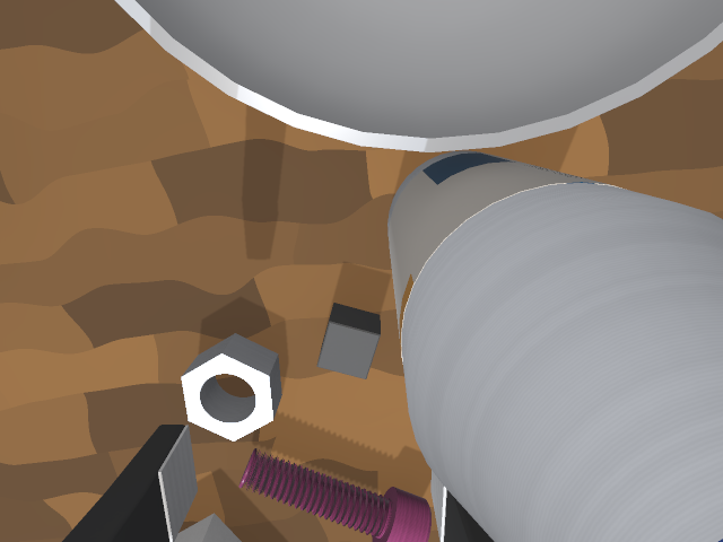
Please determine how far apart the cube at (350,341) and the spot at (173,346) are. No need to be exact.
It's about 0.07 metres.
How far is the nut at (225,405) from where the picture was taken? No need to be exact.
About 0.18 metres.
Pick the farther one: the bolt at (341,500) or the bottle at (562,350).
the bolt
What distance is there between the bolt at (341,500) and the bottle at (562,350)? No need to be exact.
Roughly 0.16 metres.
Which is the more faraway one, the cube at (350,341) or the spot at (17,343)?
the spot at (17,343)
